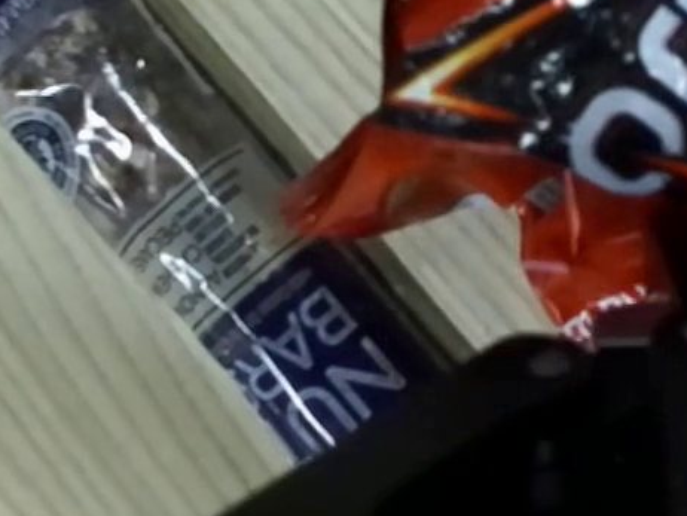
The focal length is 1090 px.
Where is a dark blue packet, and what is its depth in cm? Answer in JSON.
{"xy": [54, 46], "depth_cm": 20.8}
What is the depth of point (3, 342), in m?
0.237
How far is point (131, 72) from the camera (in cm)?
20.7
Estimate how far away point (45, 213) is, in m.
0.231
